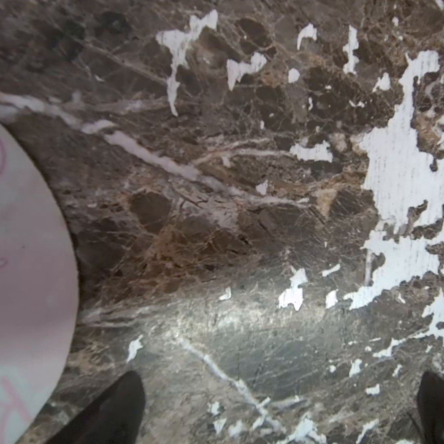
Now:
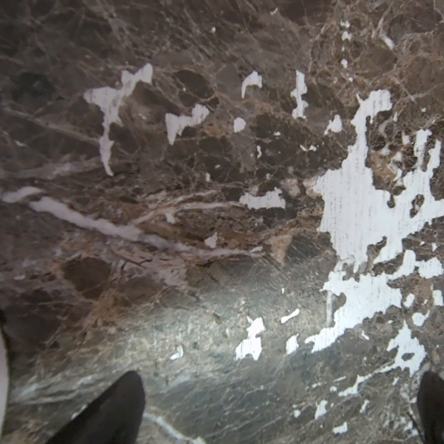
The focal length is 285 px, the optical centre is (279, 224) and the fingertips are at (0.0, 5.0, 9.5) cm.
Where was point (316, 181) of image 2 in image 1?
[362, 138]
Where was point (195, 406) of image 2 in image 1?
[239, 348]
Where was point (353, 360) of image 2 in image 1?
[388, 322]
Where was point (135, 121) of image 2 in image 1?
[199, 65]
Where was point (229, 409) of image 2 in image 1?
[270, 355]
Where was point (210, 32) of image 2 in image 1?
out of view
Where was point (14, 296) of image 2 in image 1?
[86, 223]
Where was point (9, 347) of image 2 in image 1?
[80, 270]
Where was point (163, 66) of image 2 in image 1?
[227, 13]
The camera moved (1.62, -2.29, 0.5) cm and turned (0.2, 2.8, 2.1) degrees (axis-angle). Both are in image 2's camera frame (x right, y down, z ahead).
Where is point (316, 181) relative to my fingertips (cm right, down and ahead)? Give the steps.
Match in image 1: (362, 138)
Lens distortion: small
Corrected for the turn = (362, 138) rotated by (-0.2, -2.8, -2.1) degrees = (344, 137)
Disparity in y = 137 - 181 = -44 px
Pixels from centre = 137 - 224 = -87 px
Depth = (focal length * move down - pixels from centre * move ahead) / disparity = (285 * (-2.29) - (-87) * 0.5) / (-44) = (-652.65 - (-43.5)) / (-44) = -609.15 / (-44) = 13.8 cm
Right of the camera = (x - centre x) * depth / focal length = (316 - 279) * 13.8 / 285 = 1.8 cm
Down from the camera = (y - centre y) * depth / focal length = (181 - 224) * 13.8 / 285 = -2.1 cm
From the fingertips = (right, down, depth) - fingertips = (1.8, -2.1, 13.8) - (0.0, 5.0, 9.5) = (1.8, -7.1, 4.3) cm
Between the fingers? no
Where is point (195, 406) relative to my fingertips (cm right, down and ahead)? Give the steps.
Match in image 1: (239, 348)
Lens distortion: small
Corrected for the turn = (239, 348) rotated by (-0.2, -2.8, -2.1) degrees = (229, 352)
Disparity in y = 352 - 406 = -54 px
Pixels from centre = 352 - 224 = 128 px
Depth = (focal length * move down - pixels from centre * move ahead) / disparity = (285 * (-2.29) - 128 * 0.5) / (-54) = (-652.65 - 64) / (-54) = -716.65 / (-54) = 13.3 cm
Right of the camera ~ -3.9 cm
Down from the camera ~ 8.0 cm
From the fingertips = (right, down, depth) - fingertips = (-3.9, 8.0, 13.3) - (0.0, 5.0, 9.5) = (-3.9, 3.0, 3.8) cm
Between the fingers? no
